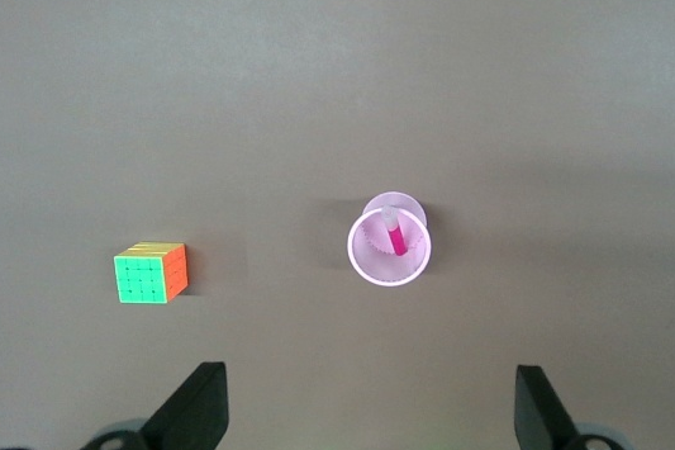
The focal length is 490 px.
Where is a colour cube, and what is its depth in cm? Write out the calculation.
Pixel: (150, 270)
Opposite edges: (150, 242), (150, 303)
Apparent size = 303 - 242 = 61 px
True size: about 7.7 cm
Distance = focal length * true size / apparent size = 490 * 7.7 / 61 = 61.9 cm
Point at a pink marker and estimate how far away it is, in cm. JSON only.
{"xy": [389, 213], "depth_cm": 53.3}
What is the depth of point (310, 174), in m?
0.61
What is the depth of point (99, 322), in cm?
67.0
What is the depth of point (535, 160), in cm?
60.0
